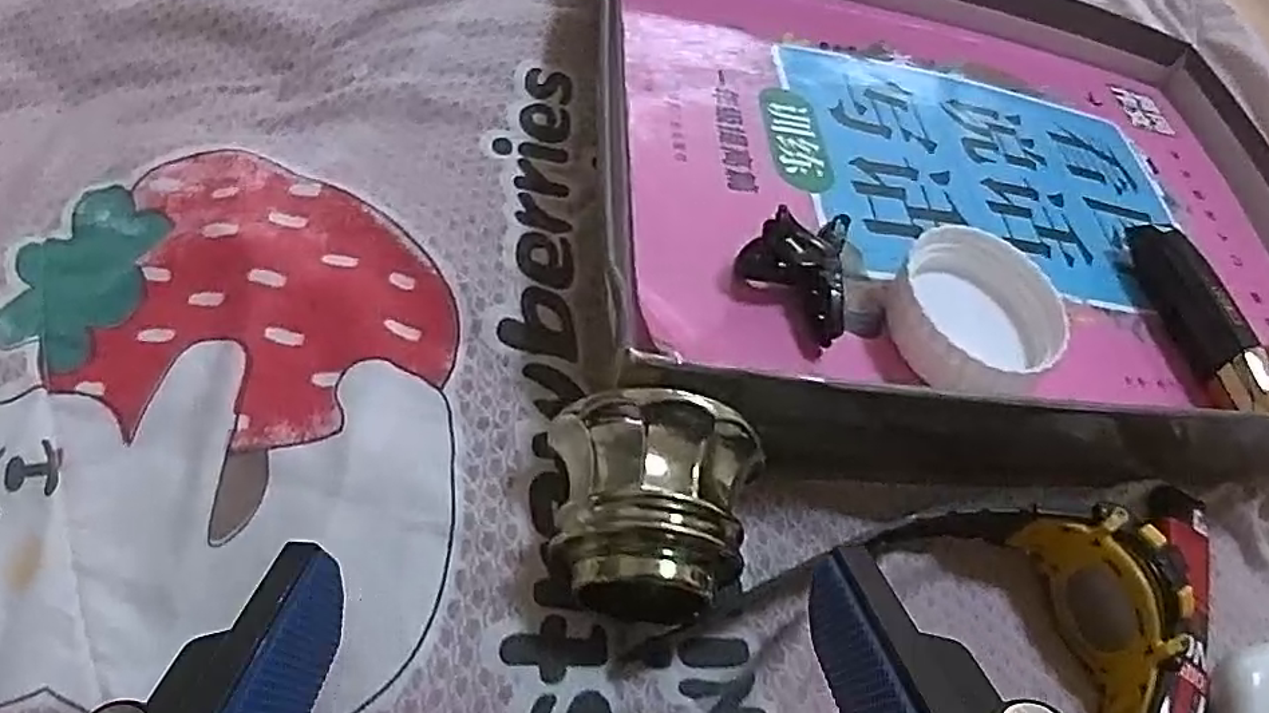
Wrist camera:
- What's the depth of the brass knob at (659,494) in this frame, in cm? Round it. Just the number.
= 15
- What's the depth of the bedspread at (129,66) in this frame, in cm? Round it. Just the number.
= 23
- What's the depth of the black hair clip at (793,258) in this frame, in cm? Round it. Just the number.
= 20
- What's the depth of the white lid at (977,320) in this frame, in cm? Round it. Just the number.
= 20
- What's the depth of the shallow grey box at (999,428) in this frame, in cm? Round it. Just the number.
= 17
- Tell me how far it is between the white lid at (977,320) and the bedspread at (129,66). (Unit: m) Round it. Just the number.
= 0.27
